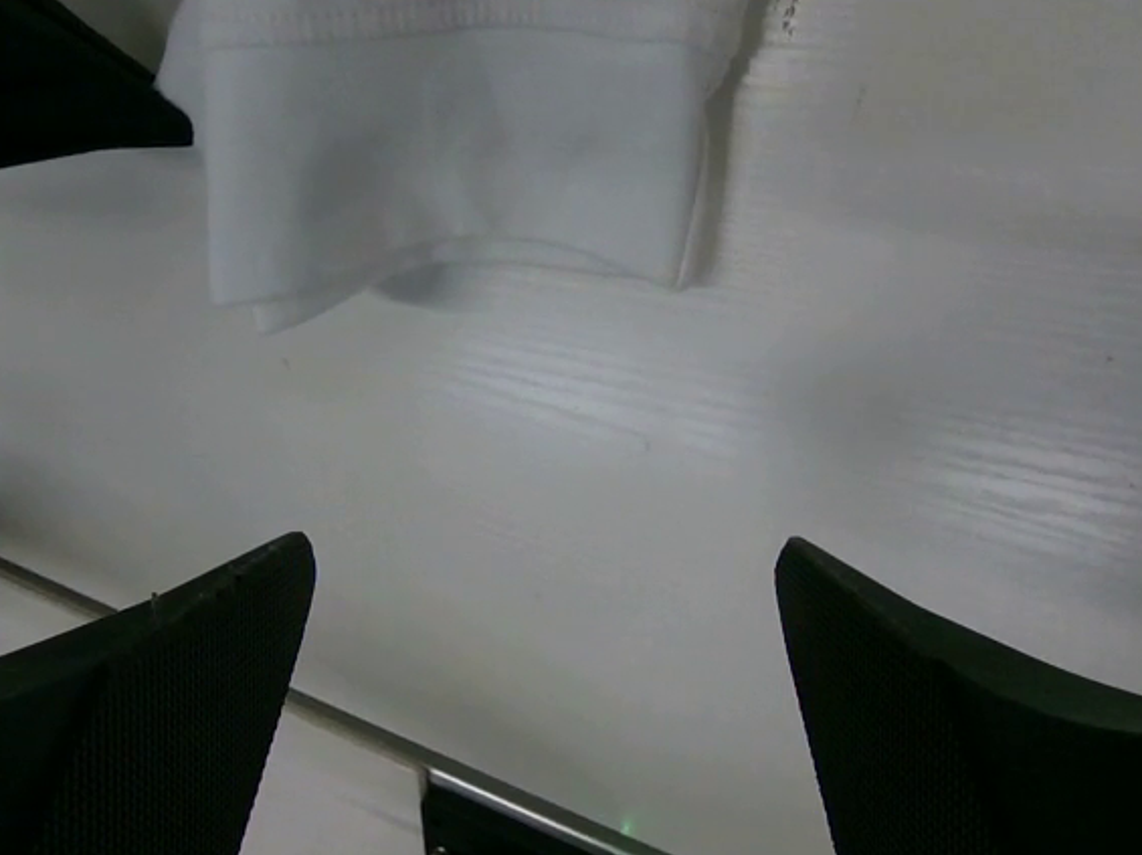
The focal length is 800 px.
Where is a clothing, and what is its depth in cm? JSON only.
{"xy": [401, 122], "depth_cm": 22.5}
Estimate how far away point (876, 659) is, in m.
0.10
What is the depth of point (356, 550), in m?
0.36
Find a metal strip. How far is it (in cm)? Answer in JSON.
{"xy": [445, 773], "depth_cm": 39.4}
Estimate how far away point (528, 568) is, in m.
0.32
